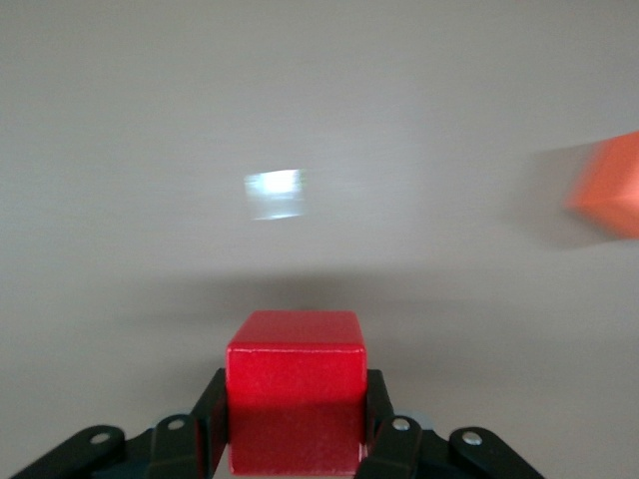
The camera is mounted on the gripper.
camera range to the red block at x=294, y=384 ... 13.8 centimeters
viewer distance to point x=473, y=405 ... 26.0 centimeters
point-to-point distance point x=598, y=257–the red block at x=294, y=384 ... 23.6 centimeters
point x=598, y=257 vs point x=309, y=392 depth delta ... 12.2 centimeters
point x=288, y=20 distance from lens ... 24.6 centimeters
point x=195, y=334 depth value ... 25.0 centimeters
point x=289, y=162 depth estimate ... 24.9 centimeters
